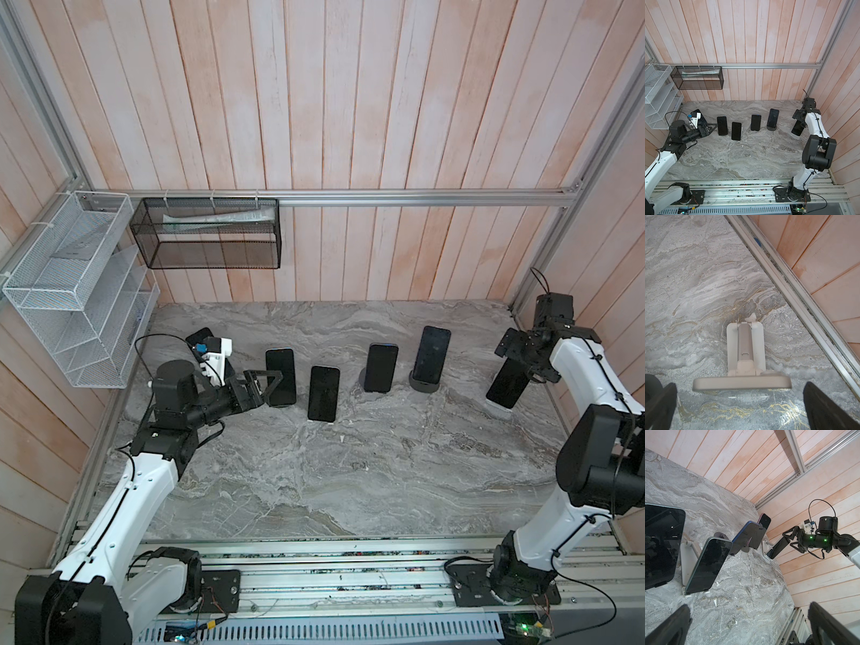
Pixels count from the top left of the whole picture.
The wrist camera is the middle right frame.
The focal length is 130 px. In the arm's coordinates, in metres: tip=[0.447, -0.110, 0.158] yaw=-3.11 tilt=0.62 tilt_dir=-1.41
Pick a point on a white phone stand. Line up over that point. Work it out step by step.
White phone stand: pixel (745, 348)
Spot straight below the gripper: (738, 389)
Error right in the picture ~ 0.002 m
Error up in the picture ~ 0.020 m
Picture right, in the arm's axes = (cos(yaw), sin(yaw)) = (cos(-3.11), sin(-3.11)) = (-1.000, -0.032)
Picture up, in the arm's axes = (-sin(yaw), cos(yaw)) = (0.032, -1.000)
Move = error right * picture right + error up * picture up = 0.002 * (-1.000, -0.032) + 0.020 * (0.032, -1.000) = (-0.001, -0.020) m
New position = tip + move = (0.447, -0.110) + (-0.001, -0.020) = (0.446, -0.130) m
Length of the move = sqrt((-0.001)**2 + (-0.020)**2) = 0.02002 m
Lined up already (within 0.02 m)? 0.02002 >= 0.02, so no
